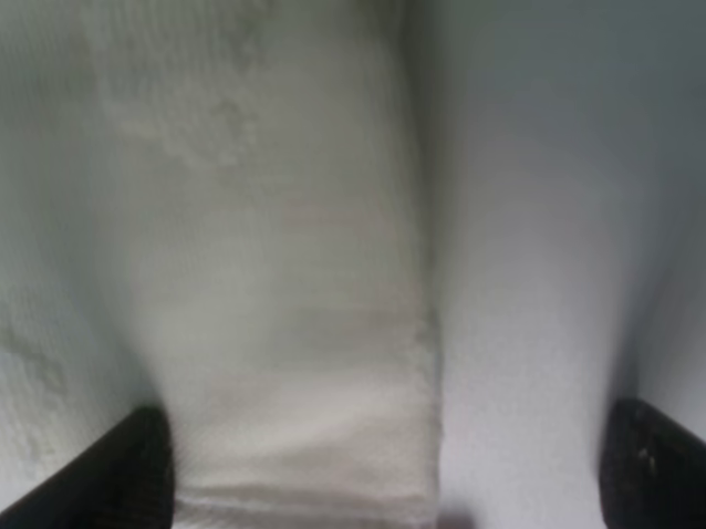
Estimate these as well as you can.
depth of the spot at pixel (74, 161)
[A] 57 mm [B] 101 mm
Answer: B
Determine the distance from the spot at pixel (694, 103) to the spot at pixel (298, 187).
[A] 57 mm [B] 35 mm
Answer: A
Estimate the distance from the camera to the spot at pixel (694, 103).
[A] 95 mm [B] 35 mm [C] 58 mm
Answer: A
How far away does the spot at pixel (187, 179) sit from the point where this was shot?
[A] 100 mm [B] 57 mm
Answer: A
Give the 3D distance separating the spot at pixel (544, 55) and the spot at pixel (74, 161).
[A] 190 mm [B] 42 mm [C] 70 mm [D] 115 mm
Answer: C
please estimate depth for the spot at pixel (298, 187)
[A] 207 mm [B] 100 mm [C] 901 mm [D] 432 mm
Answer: B
